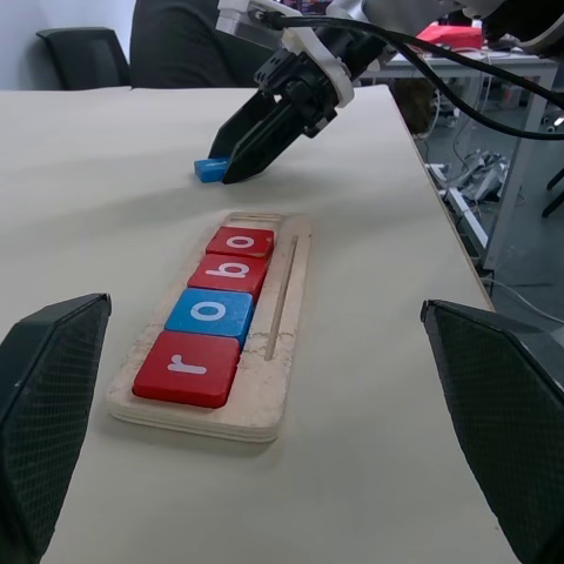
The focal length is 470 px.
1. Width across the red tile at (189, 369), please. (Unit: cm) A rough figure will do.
3 cm
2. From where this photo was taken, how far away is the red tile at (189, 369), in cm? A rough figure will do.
15 cm
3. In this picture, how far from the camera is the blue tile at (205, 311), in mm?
175 mm
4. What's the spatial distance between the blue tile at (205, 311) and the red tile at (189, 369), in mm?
31 mm
